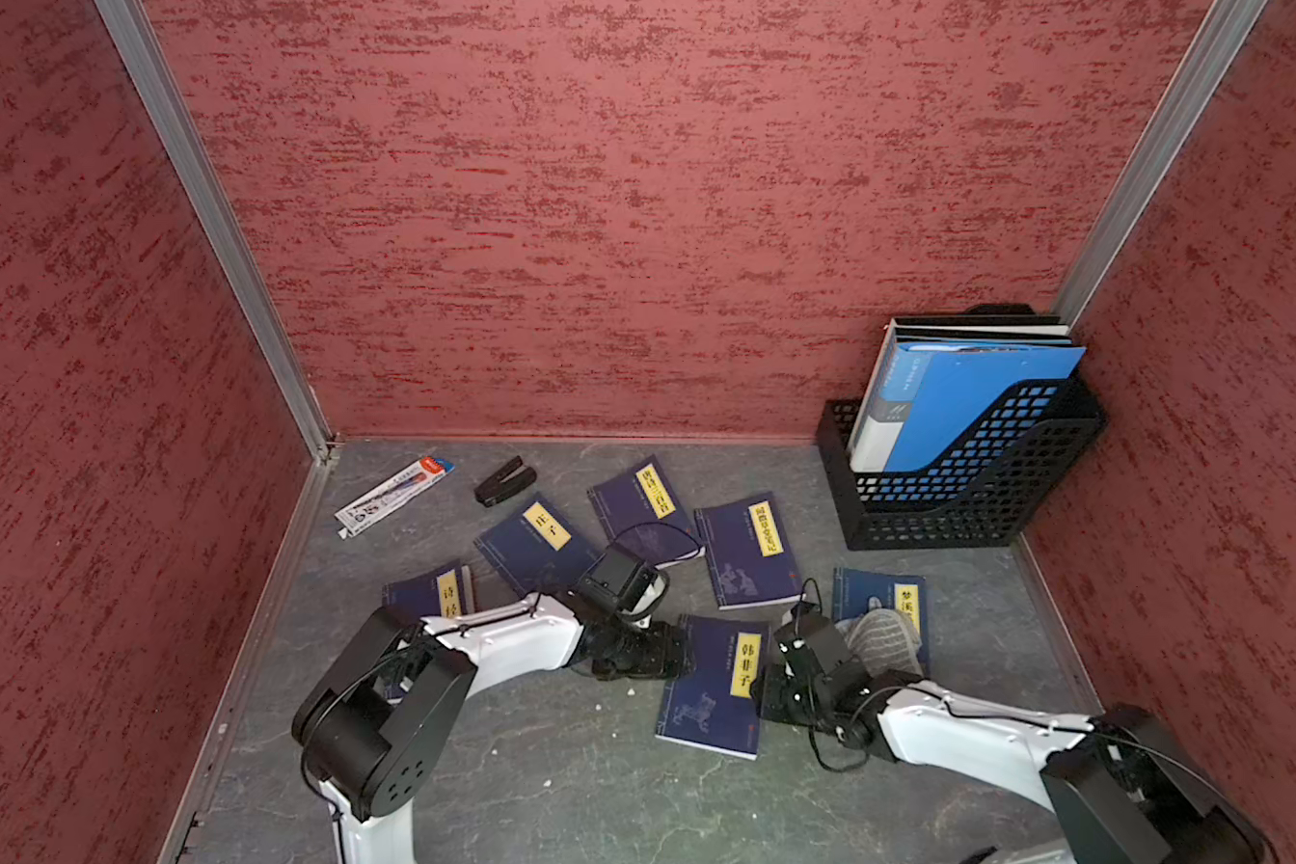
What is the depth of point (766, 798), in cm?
85.8
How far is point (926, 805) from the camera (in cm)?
85.3
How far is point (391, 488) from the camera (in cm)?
115.3
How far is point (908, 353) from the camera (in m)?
0.911
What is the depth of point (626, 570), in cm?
76.1
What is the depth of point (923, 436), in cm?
102.2
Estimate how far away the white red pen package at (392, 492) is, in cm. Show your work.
True span ~ 20.6 cm
Endpoints: (338, 526), (446, 457)
Span in the image = sqrt((446 - 338)**2 + (526 - 457)**2) = 128 px
Focal length ~ 700 px
Depth = focal length * true span / span in the image = 700 * 20.6 / 128 = 112.7 cm
